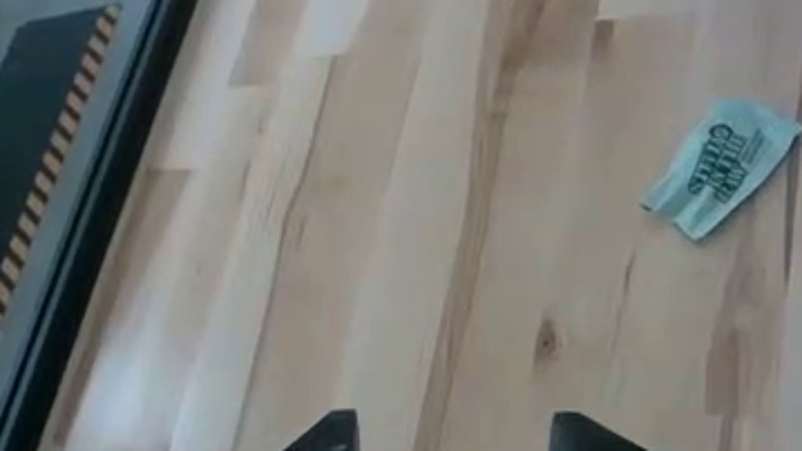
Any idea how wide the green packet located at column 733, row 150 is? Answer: Approx. 3.1 centimetres
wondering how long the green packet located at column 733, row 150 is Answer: Approx. 5.9 centimetres
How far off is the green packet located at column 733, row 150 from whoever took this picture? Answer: Approx. 27.3 centimetres
